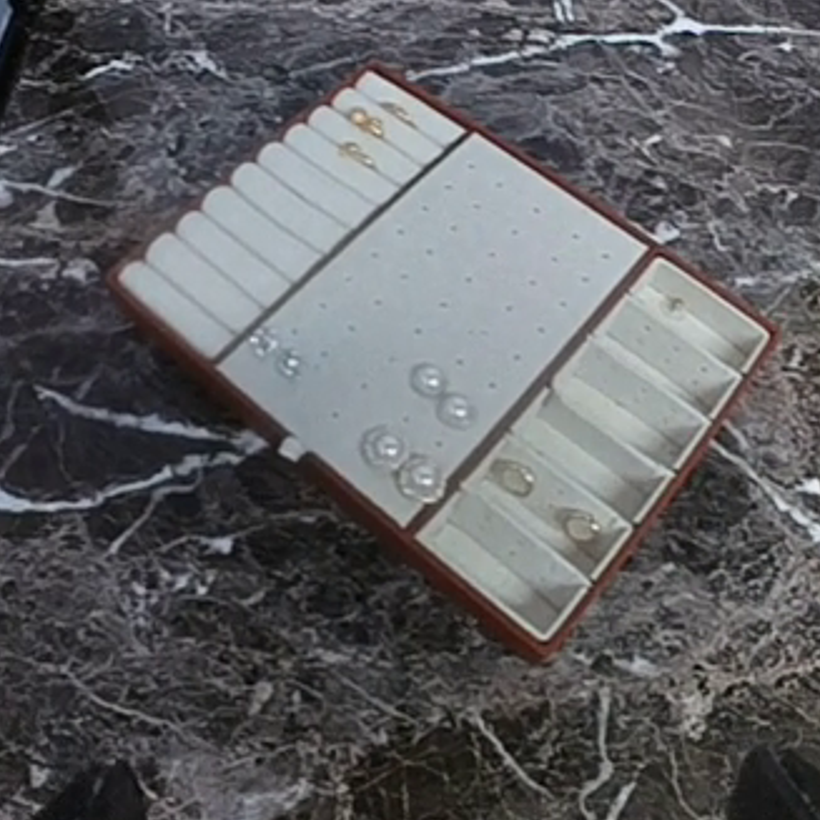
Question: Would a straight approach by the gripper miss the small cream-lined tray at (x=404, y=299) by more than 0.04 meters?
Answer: No

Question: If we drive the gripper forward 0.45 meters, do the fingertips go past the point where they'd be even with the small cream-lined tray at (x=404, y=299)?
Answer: Yes

